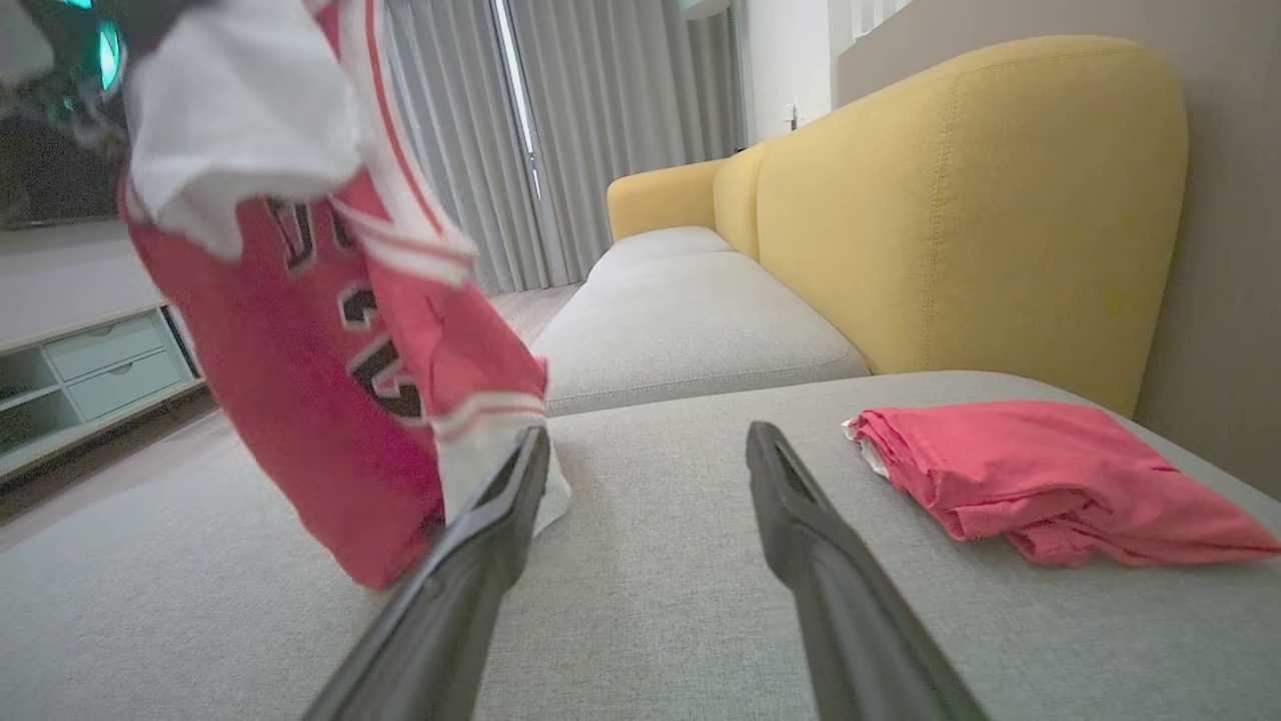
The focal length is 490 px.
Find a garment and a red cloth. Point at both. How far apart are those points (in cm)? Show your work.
Garment: pixel (380, 382), depth ≈ 26.2 cm
Red cloth: pixel (1025, 469), depth ≈ 24.3 cm
Offset in the image plane ≈ 33.5 cm
Depth offset = 26.2 − 24.3 = 1.9 cm
Total distance = √(offset in the image plane² + depth offset²) = √(33.5² + 1.9²) = 33.6 cm
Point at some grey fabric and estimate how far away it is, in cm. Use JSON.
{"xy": [687, 326], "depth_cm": 78.8}
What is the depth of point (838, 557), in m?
0.07
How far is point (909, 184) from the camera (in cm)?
57.2
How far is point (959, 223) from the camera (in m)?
0.54
